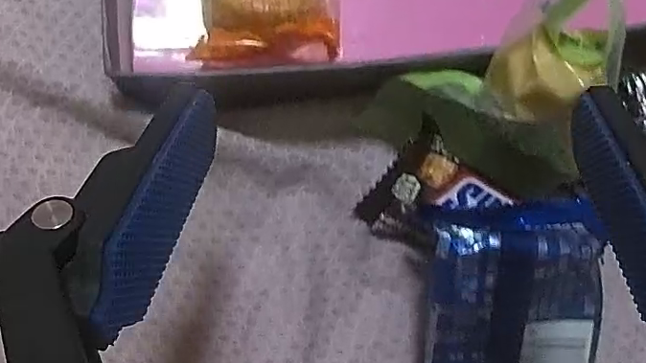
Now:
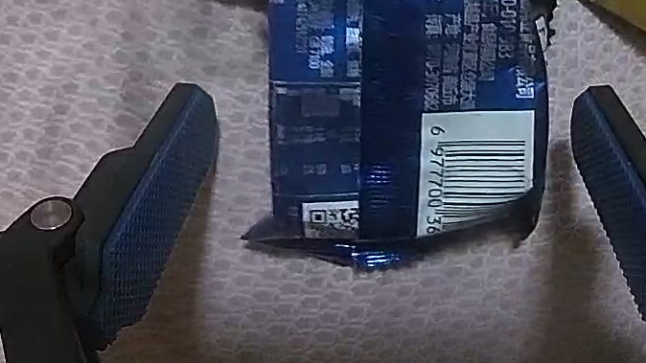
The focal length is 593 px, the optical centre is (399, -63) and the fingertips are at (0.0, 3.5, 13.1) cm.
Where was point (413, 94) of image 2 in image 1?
[521, 312]
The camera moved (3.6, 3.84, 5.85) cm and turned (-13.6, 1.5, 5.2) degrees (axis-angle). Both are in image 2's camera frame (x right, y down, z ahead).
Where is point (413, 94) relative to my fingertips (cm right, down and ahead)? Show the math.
In image 1: (521, 312)
Lens distortion: too large to triangulate
Depth ~ 10.4 cm
Right of the camera = (x - centre x) * depth / focal length = (413 - 399) * 10.4 / 593 = 0.2 cm
Down from the camera = (y - centre y) * depth / focal length = (94 - (-63)) * 10.4 / 593 = 2.8 cm
Offset = (right, down, depth) - fingertips = (0.2, 2.8, 10.4) - (0.0, 3.5, 13.1) = (0.2, -0.7, -2.7) cm
Between the fingers? maybe
